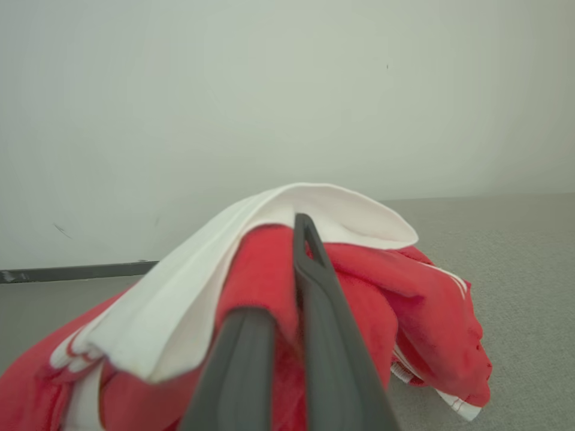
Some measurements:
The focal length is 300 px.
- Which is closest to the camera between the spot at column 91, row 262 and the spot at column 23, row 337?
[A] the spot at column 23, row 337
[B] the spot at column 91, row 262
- [A] the spot at column 23, row 337
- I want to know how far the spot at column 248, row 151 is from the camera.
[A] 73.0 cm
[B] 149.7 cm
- [A] 73.0 cm
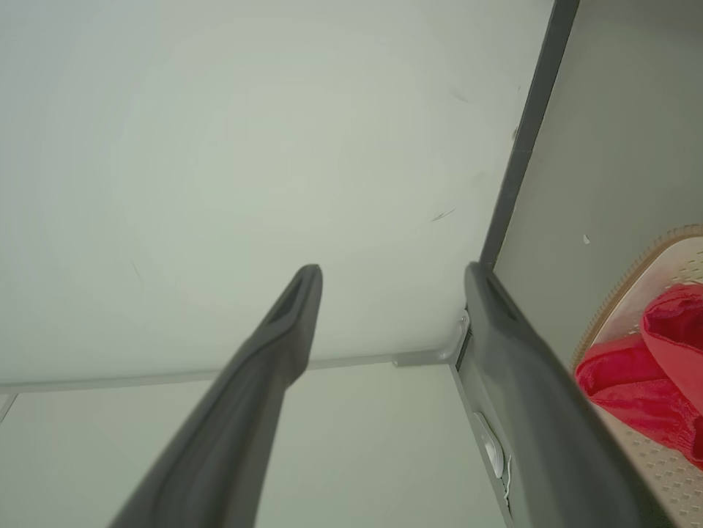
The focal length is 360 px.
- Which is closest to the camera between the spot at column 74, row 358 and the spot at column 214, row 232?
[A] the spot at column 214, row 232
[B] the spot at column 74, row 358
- [A] the spot at column 214, row 232
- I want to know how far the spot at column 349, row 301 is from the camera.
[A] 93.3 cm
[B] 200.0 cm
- [A] 93.3 cm
